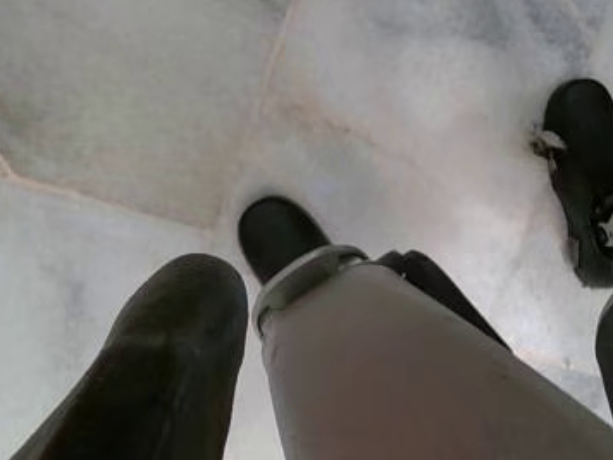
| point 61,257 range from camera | 619 mm. |
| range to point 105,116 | 610 mm. |
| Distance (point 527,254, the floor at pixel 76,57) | 433 mm. |
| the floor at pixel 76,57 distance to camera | 603 mm. |
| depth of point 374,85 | 623 mm. |
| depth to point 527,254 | 650 mm. |
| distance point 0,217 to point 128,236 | 103 mm. |
